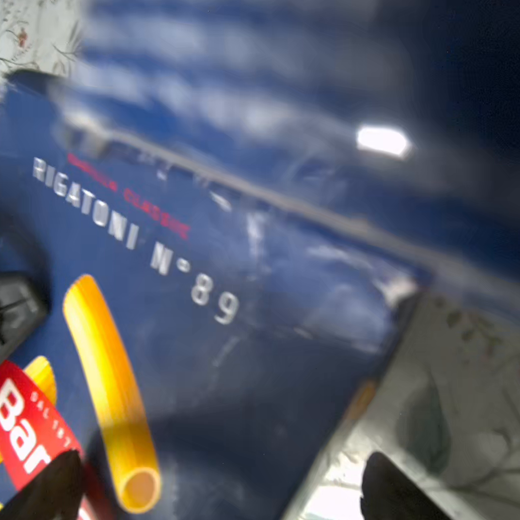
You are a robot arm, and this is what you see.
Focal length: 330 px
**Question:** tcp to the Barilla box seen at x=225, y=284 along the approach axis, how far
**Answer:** It's 0.3 in.

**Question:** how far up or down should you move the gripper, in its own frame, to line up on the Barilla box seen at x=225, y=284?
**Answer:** Move 2.1 in up.

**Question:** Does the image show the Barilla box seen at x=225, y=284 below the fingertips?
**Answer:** No.

